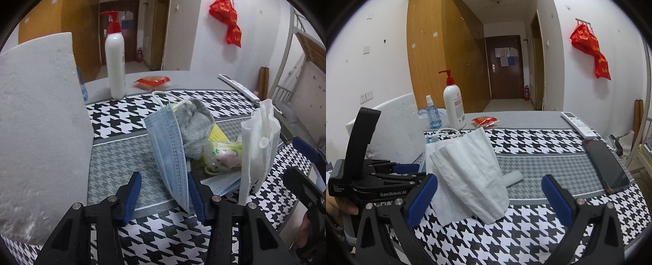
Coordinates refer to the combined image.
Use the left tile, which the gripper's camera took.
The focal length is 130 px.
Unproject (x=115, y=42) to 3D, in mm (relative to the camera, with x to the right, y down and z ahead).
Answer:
(-89, -182, 162)

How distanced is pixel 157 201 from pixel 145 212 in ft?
0.060

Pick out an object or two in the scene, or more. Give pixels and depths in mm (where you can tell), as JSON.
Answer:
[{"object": "pump bottle", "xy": [115, 67], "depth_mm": 196}, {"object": "grey sock", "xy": [193, 126], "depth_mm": 147}, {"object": "white paper towel", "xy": [258, 142], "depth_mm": 78}, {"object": "small tissue pack", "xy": [224, 154], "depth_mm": 117}, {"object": "big white foam block", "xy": [39, 132]}, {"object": "blue face mask", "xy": [170, 151], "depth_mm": 115}]

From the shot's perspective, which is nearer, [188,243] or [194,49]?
[188,243]

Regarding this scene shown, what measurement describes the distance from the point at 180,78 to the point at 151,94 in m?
0.147

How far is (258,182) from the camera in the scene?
109 mm

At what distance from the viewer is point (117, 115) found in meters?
0.218

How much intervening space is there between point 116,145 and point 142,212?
0.332 ft

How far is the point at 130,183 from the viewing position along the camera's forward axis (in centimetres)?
9.5

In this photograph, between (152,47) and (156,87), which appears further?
(152,47)

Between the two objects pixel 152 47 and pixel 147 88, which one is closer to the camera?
pixel 147 88

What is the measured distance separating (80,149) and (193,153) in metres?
0.133

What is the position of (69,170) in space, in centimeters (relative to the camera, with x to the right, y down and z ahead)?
(-9.1, 2.7, 9.4)

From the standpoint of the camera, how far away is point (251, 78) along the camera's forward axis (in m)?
1.452

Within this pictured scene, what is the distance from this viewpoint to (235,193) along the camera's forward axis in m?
0.137

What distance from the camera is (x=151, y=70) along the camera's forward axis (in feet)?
8.096

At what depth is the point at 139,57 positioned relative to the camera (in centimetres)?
283.6

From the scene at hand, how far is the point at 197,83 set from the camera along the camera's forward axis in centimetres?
34.8
